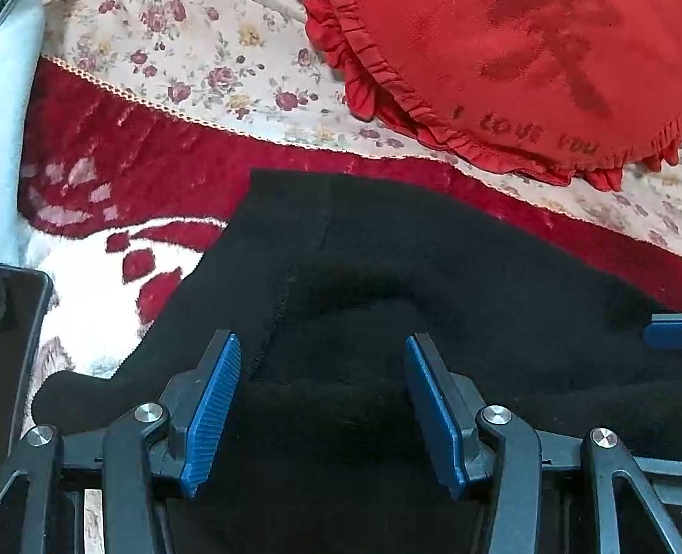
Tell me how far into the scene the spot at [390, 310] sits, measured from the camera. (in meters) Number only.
0.170
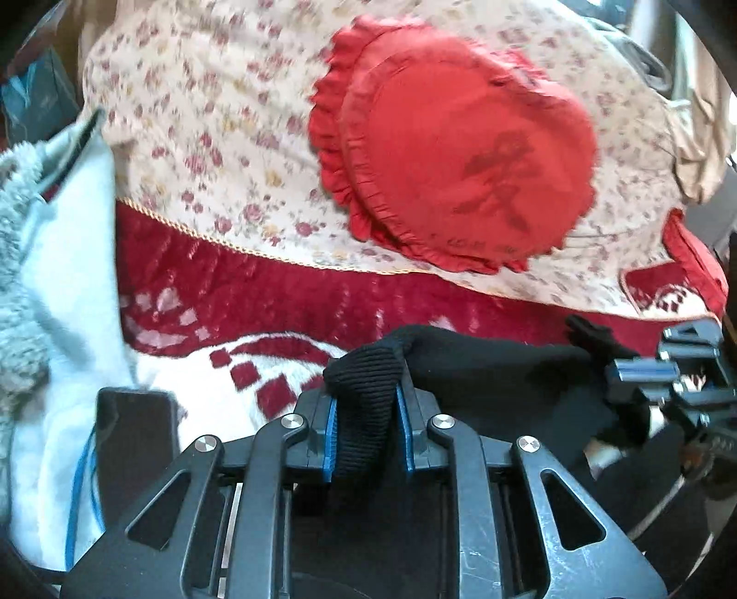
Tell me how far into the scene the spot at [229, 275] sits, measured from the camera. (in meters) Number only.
0.257
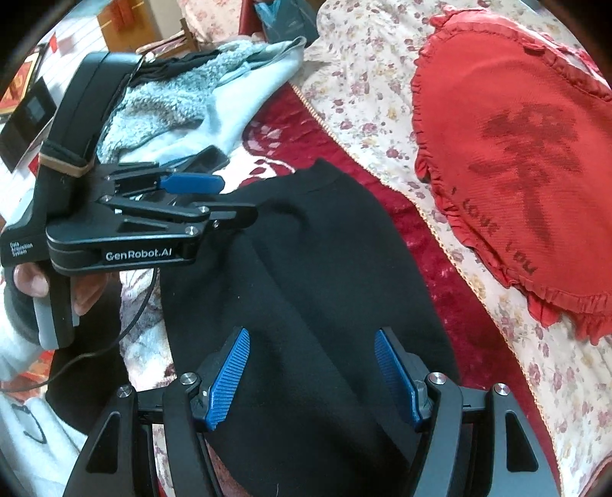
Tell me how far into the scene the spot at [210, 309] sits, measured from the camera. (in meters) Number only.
0.163
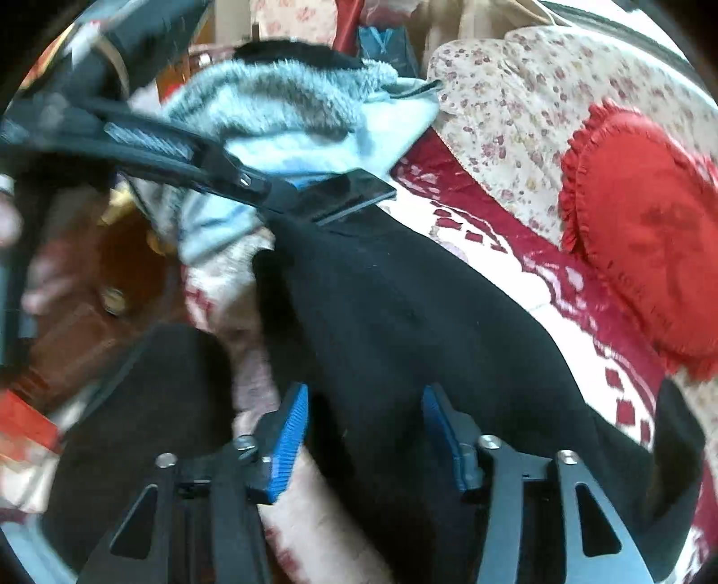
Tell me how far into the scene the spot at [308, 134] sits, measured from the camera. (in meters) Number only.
0.301
